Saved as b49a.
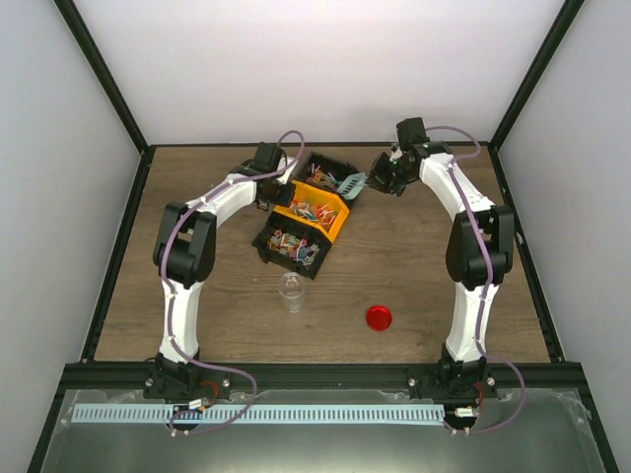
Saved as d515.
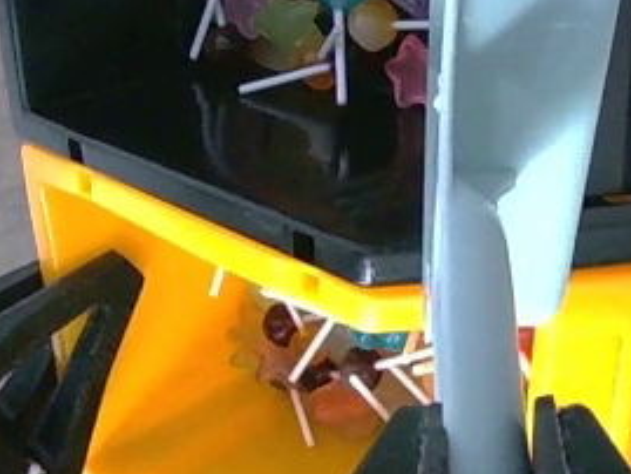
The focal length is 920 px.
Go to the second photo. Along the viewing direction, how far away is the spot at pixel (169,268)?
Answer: 0.308 meters from the camera.
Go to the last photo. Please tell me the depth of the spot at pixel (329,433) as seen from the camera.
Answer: I'd say 0.315 meters.
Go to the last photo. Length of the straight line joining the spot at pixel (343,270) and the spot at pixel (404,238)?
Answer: roughly 0.014 meters
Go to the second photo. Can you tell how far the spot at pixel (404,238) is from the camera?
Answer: That's 0.187 meters.
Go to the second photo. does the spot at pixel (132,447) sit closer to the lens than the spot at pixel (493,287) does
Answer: no
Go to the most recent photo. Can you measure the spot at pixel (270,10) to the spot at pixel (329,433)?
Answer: About 0.139 meters.
